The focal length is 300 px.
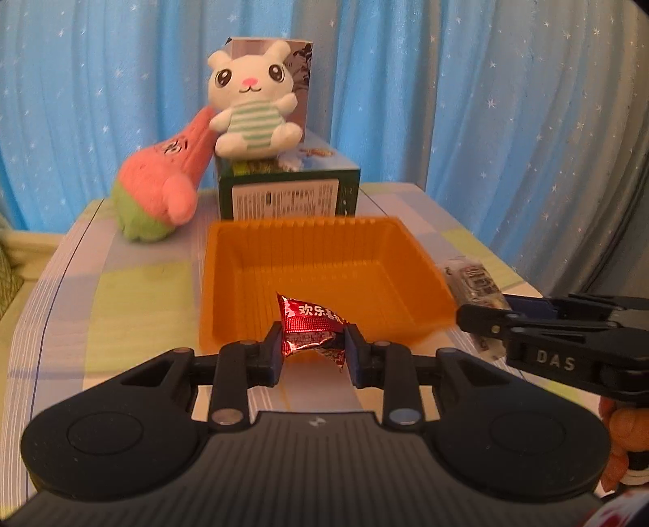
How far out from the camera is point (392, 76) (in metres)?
0.619

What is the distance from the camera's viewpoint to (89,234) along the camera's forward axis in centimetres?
43.2

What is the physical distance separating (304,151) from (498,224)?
790 millimetres

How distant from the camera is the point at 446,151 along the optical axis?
2.451 ft

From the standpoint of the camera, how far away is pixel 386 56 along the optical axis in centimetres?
60.1

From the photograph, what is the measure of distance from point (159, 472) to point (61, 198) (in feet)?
3.753

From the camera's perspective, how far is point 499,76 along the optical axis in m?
0.577

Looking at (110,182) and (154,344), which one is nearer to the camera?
(154,344)

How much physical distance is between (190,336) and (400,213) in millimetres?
453

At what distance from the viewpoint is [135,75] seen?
0.526m

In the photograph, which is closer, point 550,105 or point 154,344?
point 154,344

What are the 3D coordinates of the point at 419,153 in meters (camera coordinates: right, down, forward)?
(0.251, -0.253, 0.680)

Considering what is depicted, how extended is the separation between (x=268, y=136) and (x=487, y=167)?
650 millimetres

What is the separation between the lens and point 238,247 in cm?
39.2

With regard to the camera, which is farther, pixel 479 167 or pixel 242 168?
pixel 479 167

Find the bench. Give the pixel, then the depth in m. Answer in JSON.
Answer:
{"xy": [134, 307], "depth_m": 0.330}

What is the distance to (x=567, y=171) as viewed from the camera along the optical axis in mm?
731

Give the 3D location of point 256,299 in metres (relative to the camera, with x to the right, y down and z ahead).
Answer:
(-0.074, 0.053, 0.367)
